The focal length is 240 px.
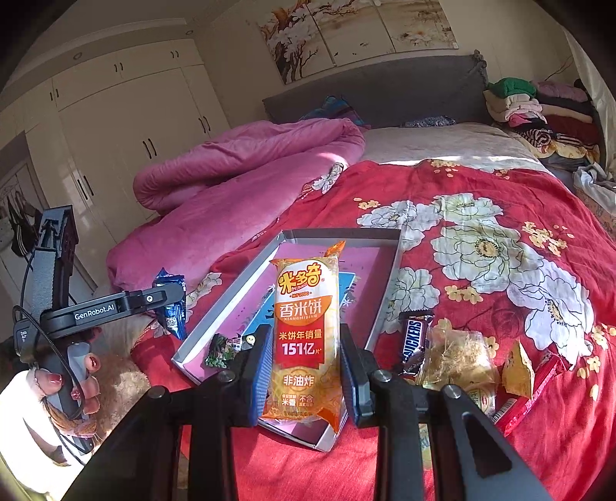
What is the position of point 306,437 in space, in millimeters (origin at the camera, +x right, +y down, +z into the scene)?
(1, 151, 173)

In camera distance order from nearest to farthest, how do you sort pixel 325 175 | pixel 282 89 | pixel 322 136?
pixel 325 175, pixel 322 136, pixel 282 89

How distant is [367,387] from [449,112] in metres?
2.10

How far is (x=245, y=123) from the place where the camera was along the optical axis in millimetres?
2439

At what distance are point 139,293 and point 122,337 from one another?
43.6cm

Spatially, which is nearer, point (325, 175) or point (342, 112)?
point (325, 175)

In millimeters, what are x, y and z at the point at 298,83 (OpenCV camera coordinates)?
(-70, -1913, 1882)

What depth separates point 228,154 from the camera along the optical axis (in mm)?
745

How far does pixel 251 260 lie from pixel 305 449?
0.32m

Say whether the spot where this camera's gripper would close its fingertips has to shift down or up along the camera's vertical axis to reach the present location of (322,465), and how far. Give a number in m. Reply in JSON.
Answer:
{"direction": "down", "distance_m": 0.130}

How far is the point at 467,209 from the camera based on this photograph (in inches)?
13.87

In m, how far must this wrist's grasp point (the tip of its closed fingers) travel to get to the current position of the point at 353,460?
0.13

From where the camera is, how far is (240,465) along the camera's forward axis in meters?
0.17

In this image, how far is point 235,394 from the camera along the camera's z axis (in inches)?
2.88

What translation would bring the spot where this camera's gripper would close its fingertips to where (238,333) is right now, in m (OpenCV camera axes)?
(-0.094, 0.052, 0.182)

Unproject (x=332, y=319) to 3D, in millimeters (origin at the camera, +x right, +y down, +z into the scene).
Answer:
(13, 23, 108)

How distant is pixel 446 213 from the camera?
14.18 inches

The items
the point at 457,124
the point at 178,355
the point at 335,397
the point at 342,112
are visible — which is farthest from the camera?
the point at 342,112

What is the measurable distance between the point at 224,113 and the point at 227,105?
12.7 cm

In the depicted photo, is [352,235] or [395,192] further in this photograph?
[395,192]

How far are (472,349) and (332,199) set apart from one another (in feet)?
1.52

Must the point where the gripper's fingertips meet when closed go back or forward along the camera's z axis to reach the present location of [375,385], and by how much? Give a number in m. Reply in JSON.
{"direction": "back", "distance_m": 0.055}

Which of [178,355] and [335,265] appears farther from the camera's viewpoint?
[178,355]

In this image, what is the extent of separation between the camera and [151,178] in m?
0.70

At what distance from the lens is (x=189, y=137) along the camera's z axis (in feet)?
6.94

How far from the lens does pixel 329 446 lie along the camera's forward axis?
0.16 metres

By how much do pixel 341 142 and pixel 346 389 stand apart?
992mm
